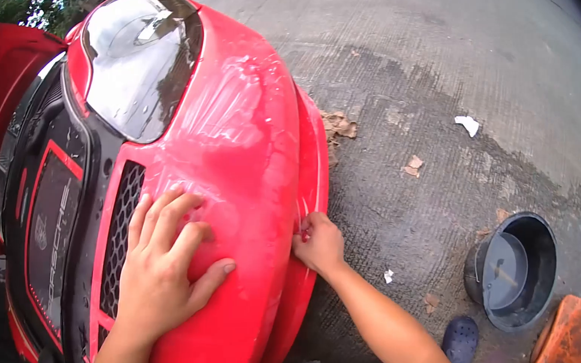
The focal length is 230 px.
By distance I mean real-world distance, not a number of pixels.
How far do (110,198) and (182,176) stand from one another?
104 millimetres

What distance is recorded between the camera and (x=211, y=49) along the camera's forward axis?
325 millimetres

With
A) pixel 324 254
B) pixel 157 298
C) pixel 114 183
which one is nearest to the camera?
pixel 157 298

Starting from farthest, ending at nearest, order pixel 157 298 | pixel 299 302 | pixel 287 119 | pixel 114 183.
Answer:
1. pixel 299 302
2. pixel 287 119
3. pixel 114 183
4. pixel 157 298

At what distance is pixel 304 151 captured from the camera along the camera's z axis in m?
0.546

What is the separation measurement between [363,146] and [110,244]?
74.6 cm

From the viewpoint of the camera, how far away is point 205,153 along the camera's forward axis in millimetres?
271

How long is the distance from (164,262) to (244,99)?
23.7 cm

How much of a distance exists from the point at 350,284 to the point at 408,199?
407 millimetres

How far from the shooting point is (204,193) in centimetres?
26.0

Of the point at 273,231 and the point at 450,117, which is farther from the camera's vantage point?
the point at 450,117

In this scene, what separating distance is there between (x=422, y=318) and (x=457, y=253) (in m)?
0.219

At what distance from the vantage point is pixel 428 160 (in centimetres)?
65.7

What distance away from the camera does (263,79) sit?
13.16 inches

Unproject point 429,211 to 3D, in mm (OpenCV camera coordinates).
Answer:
(425, 82, 613)

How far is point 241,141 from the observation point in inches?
11.49

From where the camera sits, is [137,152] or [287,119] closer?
[137,152]

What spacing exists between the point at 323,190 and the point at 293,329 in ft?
1.098

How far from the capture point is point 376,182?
2.327 ft

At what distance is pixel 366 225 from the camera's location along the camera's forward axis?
0.677 metres

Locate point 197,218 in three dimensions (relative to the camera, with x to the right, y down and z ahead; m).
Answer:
(-0.109, 0.042, 0.253)

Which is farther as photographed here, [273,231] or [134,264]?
[273,231]

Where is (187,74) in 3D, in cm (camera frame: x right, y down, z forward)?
(-15.5, -16.8, 30.4)
